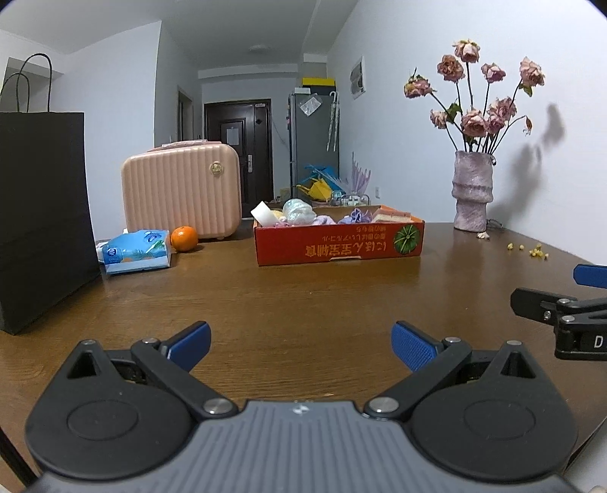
> Which object lies further away from the lens, the blue tissue pack at 139,250 or the surface at 450,323?
The blue tissue pack at 139,250
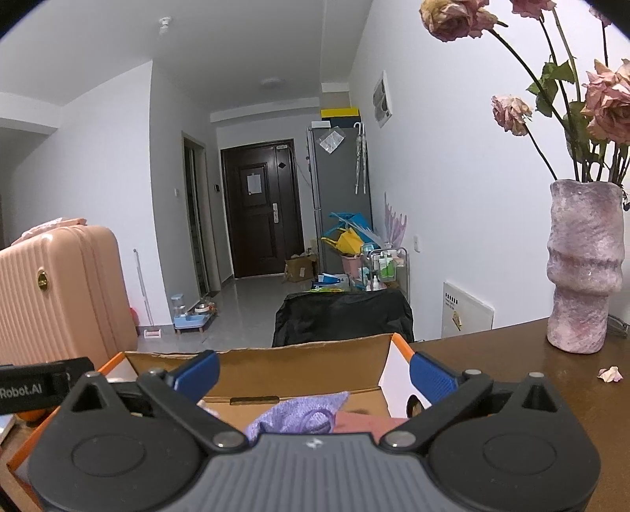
> Which object lies further away from the lens, the purple cloth at 299,414 or the surface at 257,61?
The surface at 257,61
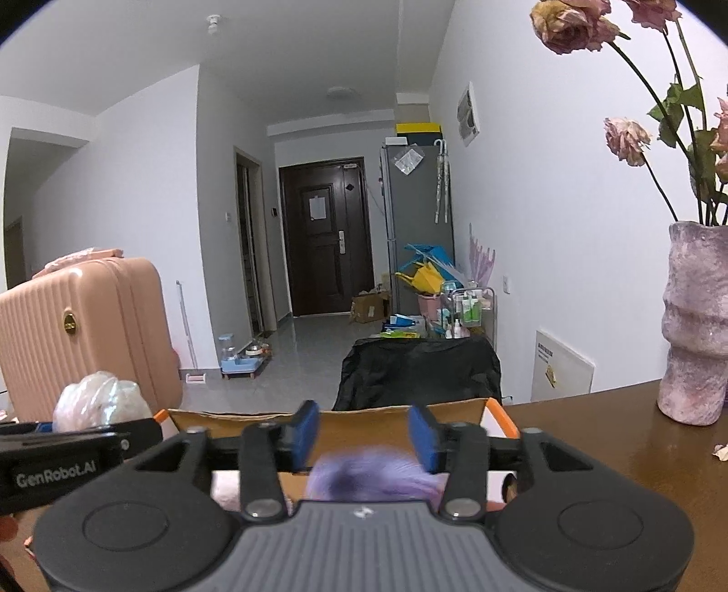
> Which object lies further away from the lens, the surface at 516,123 or the surface at 247,369?
The surface at 247,369
